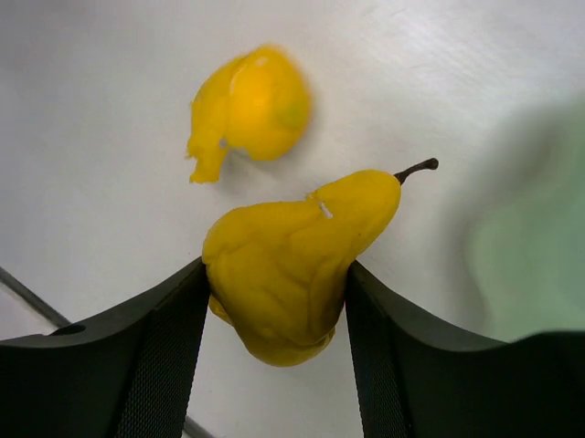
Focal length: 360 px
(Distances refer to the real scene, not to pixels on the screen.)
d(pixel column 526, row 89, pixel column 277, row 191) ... 16.7 centimeters
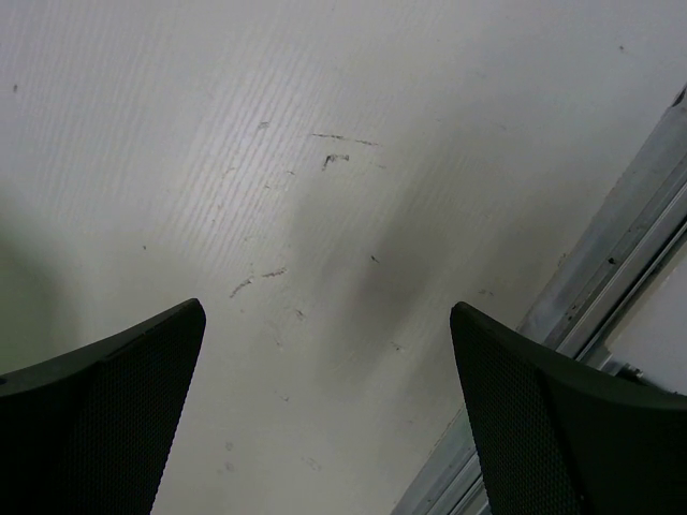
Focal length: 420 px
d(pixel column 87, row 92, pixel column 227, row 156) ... 8.1 centimeters
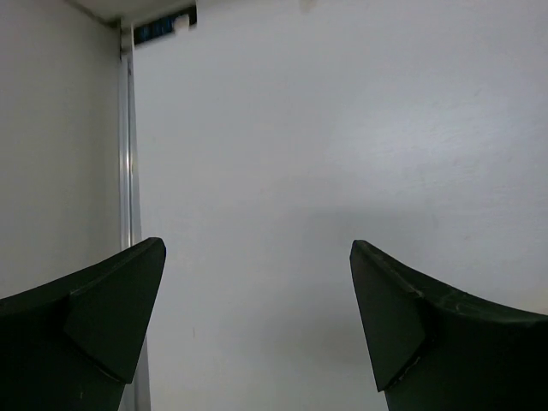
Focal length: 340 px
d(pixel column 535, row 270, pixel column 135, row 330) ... 33.0 centimeters
